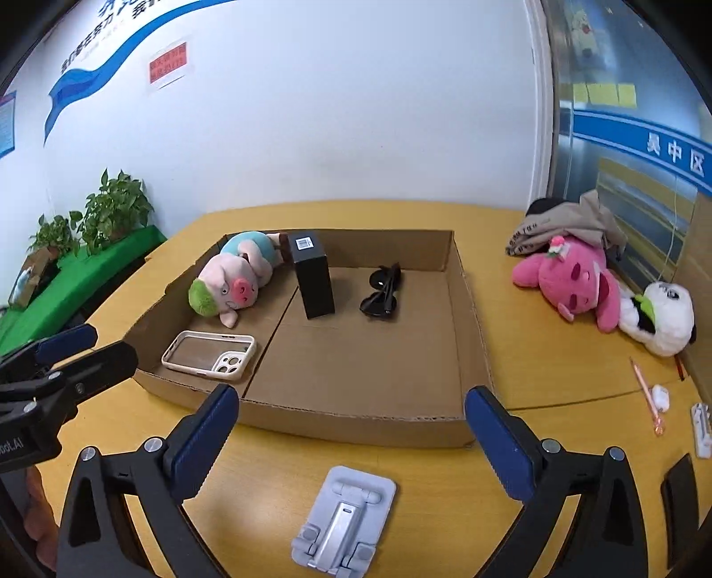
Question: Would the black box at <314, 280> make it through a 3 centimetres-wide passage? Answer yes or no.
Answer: no

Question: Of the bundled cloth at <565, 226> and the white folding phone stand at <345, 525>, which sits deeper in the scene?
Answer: the bundled cloth

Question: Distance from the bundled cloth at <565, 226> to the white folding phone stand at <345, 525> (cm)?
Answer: 59.5 centimetres

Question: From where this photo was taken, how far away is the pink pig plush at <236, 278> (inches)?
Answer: 14.7 inches

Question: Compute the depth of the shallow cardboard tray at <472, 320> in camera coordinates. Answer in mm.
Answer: 274 millimetres

